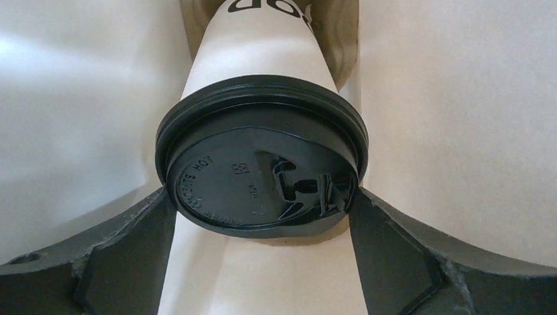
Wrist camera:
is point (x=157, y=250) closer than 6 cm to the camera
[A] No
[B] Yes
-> [A]
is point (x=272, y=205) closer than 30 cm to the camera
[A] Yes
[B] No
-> [A]
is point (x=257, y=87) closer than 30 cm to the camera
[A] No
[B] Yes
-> [B]
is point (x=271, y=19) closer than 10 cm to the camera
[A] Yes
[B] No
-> [B]
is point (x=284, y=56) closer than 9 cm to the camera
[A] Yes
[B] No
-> [B]
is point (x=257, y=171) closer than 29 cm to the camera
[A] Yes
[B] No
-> [A]
